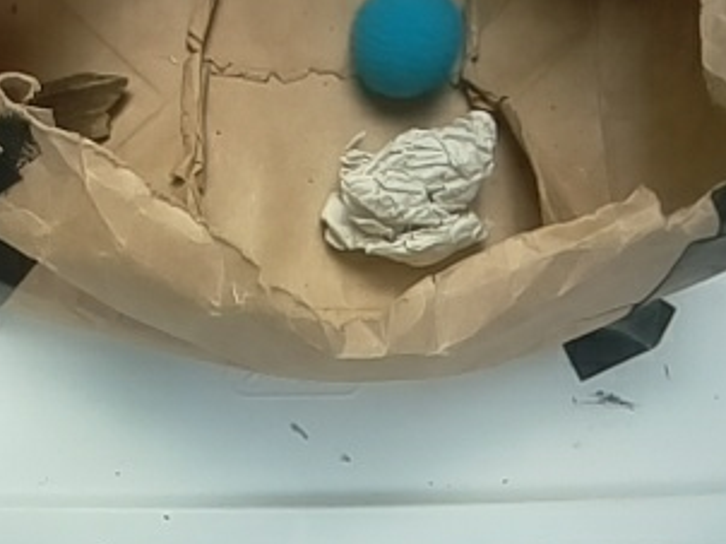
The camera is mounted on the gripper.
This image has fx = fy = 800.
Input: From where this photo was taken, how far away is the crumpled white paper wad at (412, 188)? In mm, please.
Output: 280
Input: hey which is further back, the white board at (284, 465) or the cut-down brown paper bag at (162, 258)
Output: white board
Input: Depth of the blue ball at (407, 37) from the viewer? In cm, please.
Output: 29.4
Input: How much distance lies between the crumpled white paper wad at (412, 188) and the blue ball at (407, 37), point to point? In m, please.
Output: 0.056
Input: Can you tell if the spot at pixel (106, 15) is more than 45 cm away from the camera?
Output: no
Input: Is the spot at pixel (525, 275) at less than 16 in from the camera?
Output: yes
